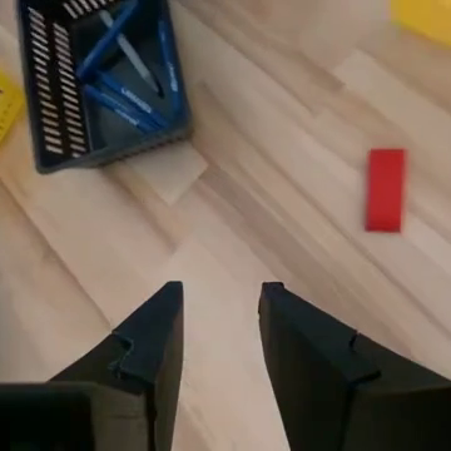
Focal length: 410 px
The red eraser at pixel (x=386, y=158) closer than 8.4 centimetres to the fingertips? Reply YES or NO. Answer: NO
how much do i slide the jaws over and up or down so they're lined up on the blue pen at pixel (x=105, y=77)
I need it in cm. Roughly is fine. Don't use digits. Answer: seven centimetres left, then six centimetres up
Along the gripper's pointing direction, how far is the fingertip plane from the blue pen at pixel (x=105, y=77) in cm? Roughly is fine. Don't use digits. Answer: twenty-four centimetres
